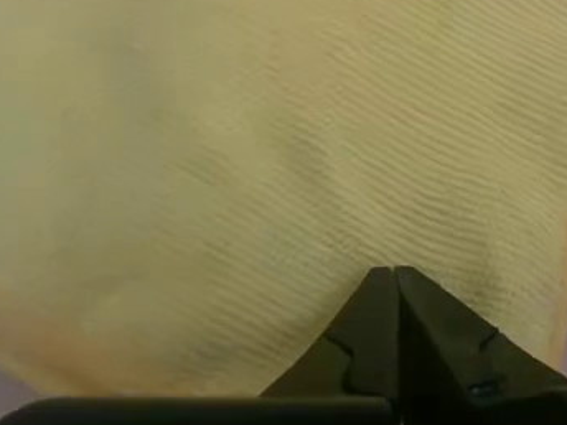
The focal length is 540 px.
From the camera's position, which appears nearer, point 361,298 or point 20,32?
point 361,298

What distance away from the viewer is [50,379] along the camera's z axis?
0.347 feet

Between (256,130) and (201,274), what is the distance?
1.24 inches

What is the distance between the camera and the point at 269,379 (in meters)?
0.11

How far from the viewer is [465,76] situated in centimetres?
11.8

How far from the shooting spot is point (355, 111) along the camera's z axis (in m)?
0.12

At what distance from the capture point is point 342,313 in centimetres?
8.2

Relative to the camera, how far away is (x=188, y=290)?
109 mm

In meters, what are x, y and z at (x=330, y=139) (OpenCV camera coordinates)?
(0.010, -0.016, 0.114)

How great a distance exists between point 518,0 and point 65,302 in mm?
118

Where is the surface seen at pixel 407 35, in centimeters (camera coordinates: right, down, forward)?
(2.8, -4.0, 11.9)

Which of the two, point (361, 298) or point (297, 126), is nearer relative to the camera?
point (361, 298)

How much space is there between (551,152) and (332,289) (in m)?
0.06

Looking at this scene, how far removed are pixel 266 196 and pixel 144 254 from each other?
26mm

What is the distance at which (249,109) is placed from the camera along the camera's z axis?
0.11 metres

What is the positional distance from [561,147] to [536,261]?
0.03 metres

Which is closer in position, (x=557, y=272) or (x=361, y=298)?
(x=361, y=298)

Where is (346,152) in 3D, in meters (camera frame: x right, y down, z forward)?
(0.014, -0.013, 0.114)

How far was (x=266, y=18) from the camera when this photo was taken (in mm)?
116

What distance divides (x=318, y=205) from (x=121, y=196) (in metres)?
0.04

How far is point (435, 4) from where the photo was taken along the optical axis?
4.72 inches
